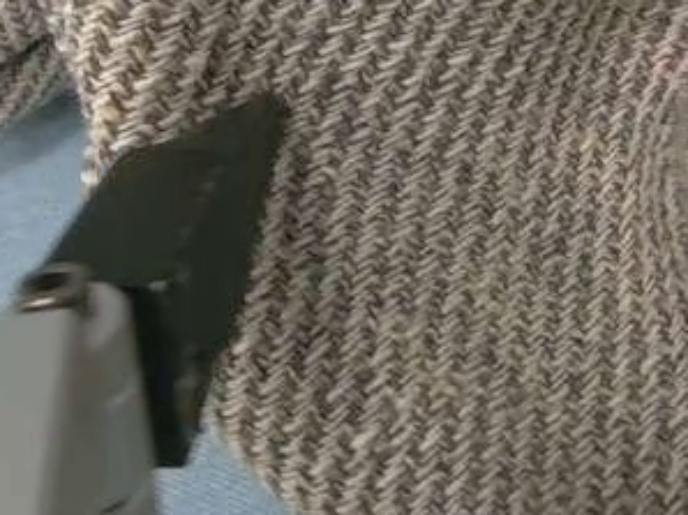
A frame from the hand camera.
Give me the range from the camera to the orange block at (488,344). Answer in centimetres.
I'd need a view that shows the orange block, and this one doesn't.
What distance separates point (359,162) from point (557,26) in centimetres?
4.1 cm
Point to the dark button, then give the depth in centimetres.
I can't tell, because I don't see any dark button.
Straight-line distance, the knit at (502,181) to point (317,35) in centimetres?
4.1 cm
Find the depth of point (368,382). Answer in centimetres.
15.2 cm
